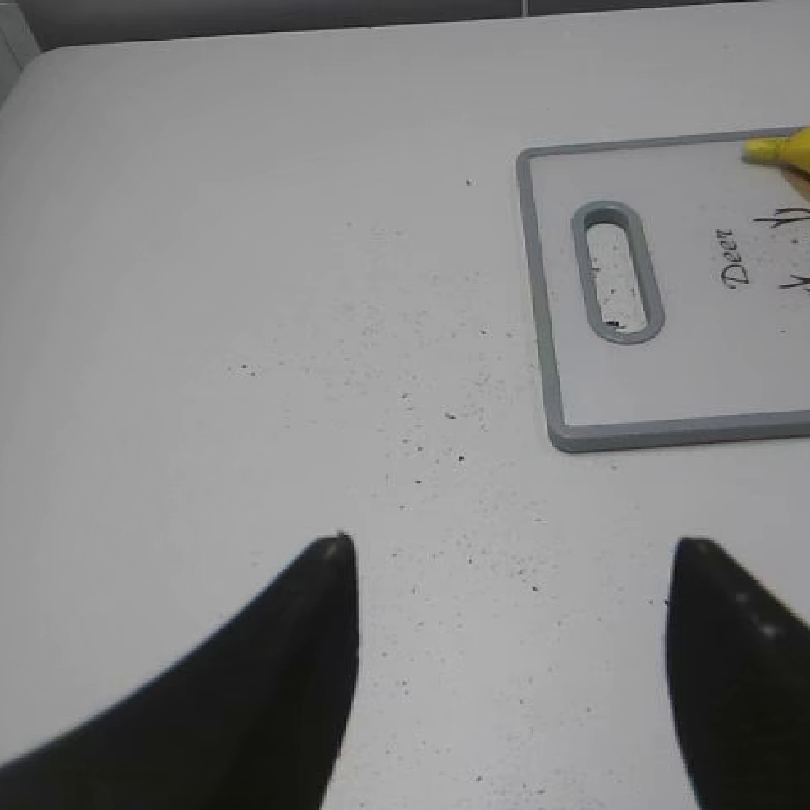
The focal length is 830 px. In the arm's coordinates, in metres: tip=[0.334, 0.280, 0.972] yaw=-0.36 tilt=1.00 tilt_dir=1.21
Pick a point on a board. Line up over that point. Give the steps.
Board: at (696, 372)
Spot straight below the gripper: below the picture
Offset right in the picture ≈ 0.095 m
Offset up in the picture ≈ 0.206 m
Picture right, in the arm's axes = (cos(yaw), sin(yaw)) = (cos(-0.36), sin(-0.36)) = (0.936, -0.352)
Picture up, in the arm's axes = (-sin(yaw), cos(yaw)) = (0.352, 0.936)
Move = offset right × picture right + offset up × picture up = 0.095 × (0.936, -0.352) + 0.206 × (0.352, 0.936) = (0.161, 0.159) m
New position = tip + move = (0.334, 0.280) + (0.161, 0.159) = (0.495, 0.439) m
Length of the move = √(0.161² + 0.159²) = 0.226 m
Lined up before the move (within 0.02 m)? 0.226 ≥ 0.02, so no
